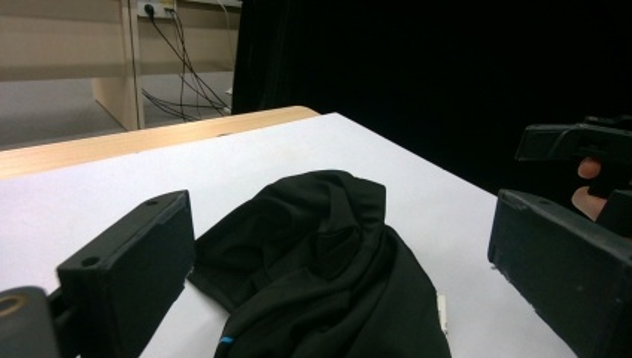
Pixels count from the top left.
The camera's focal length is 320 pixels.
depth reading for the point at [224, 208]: 0.364 meters
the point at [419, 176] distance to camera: 0.511 meters
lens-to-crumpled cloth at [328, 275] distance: 0.239 meters
